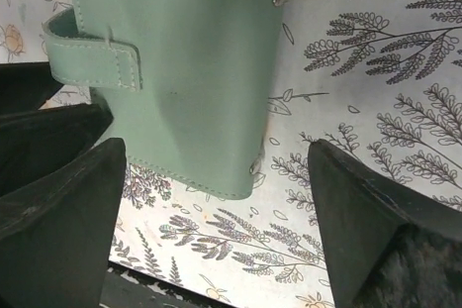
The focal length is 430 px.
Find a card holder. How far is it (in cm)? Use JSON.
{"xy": [163, 38], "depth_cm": 15.3}
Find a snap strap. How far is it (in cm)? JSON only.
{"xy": [90, 61], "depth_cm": 16.9}
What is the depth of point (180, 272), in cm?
24.9
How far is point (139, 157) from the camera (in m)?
0.193
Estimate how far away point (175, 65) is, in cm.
15.7
